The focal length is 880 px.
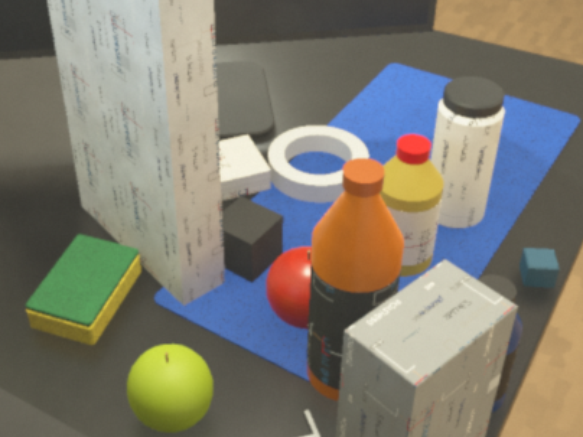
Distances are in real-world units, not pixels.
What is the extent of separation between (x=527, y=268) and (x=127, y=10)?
449mm

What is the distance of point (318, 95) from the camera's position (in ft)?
3.68

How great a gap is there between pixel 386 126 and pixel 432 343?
520 mm

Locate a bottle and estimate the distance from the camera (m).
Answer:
(349, 268), 0.659 m

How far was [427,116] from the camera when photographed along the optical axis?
1.09m

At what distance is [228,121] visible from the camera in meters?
1.06

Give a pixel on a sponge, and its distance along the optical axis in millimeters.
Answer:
[84,289], 810 millimeters

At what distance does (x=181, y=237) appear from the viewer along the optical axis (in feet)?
2.56

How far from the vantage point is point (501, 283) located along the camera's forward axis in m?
0.70

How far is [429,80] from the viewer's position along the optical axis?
1.15 m

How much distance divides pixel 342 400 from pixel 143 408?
16.6cm

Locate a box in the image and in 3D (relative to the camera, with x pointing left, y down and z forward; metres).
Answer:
(419, 391), at (-0.079, 0.108, 0.567)

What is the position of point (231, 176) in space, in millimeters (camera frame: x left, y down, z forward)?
(65, -45, 944)

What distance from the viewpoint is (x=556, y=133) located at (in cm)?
106.3

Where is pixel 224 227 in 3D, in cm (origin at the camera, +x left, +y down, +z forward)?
(6.5, 0.8, 84.6)

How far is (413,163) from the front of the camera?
805mm
